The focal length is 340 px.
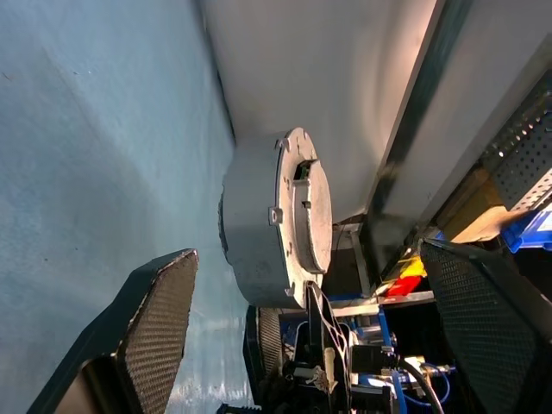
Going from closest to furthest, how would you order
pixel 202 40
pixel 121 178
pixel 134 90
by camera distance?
1. pixel 121 178
2. pixel 134 90
3. pixel 202 40

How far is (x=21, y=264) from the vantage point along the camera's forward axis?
146mm

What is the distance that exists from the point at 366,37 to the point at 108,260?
52.8 cm

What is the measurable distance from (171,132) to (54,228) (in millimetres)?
223

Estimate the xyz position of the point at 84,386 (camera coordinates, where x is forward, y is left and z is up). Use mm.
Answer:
(59, 33, -31)

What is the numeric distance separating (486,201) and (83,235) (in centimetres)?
93.0

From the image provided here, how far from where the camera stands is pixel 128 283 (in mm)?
79

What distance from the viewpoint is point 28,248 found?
0.15 m

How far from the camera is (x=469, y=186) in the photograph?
35.23 inches

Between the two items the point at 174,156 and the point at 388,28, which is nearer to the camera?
the point at 174,156

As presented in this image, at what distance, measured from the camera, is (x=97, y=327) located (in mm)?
68

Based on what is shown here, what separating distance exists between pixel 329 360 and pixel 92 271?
0.475 ft

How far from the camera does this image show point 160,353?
0.249 ft

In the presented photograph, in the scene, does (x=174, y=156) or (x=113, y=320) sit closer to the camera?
(x=113, y=320)

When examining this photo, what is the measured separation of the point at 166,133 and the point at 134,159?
0.08m

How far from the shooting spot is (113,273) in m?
0.22

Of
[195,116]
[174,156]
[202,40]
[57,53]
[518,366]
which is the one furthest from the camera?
[202,40]

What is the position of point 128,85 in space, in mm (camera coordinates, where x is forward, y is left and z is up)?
(284, 124, 104)

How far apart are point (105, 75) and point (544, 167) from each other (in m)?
0.75

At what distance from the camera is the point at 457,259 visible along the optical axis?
3.40 inches

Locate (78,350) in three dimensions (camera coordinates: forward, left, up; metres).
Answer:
(0.063, 0.037, -0.027)

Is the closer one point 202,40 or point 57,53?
point 57,53

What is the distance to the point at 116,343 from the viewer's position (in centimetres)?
6.2
